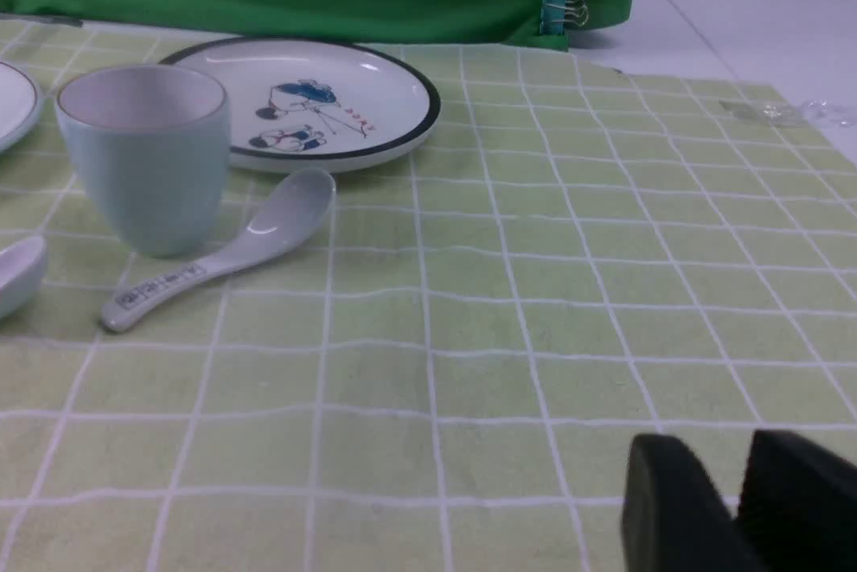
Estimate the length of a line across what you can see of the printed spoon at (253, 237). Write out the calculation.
True size ≈ 13.2 cm
Endpoints: (115, 331), (335, 183)
Size in the image = sqrt((335 - 115)^2 + (331 - 183)^2) = 265 px
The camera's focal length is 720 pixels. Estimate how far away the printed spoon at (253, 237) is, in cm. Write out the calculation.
Distance from the camera = focal length * true size / size in the image = 720 * 13.2 / 265 = 35.9 cm
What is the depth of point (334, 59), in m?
0.53
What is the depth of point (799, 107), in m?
0.60
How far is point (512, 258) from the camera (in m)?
0.39
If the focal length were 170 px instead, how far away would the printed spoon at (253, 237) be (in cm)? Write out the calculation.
Distance from the camera = focal length * true size / size in the image = 170 * 13.2 / 265 = 8.5 cm
